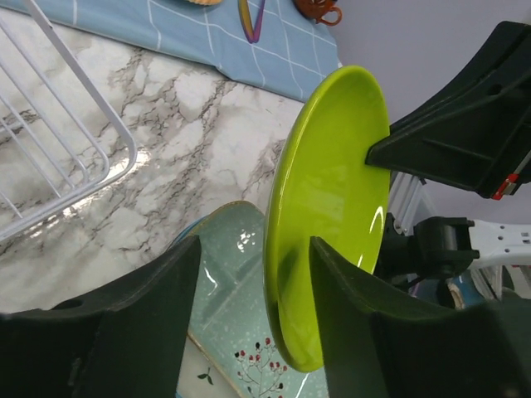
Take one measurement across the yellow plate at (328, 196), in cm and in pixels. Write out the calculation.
True span ≈ 13.3 cm
Opposite edges: (295, 368), (356, 66)
Apparent span = √((356 − 295)² + (368 − 66)²) = 308 px
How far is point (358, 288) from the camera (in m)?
0.086
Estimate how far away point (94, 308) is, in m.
0.069
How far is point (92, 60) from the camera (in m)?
0.319
